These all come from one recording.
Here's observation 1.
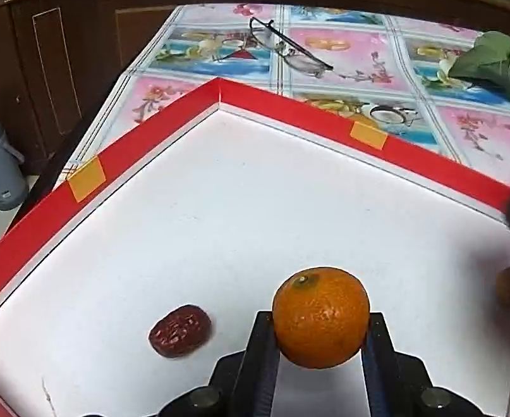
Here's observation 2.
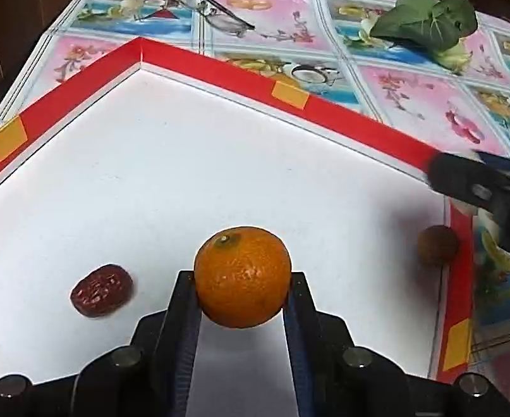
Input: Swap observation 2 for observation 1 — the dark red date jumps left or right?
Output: Right
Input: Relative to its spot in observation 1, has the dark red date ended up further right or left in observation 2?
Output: Left
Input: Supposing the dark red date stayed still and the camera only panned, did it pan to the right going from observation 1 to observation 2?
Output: Yes
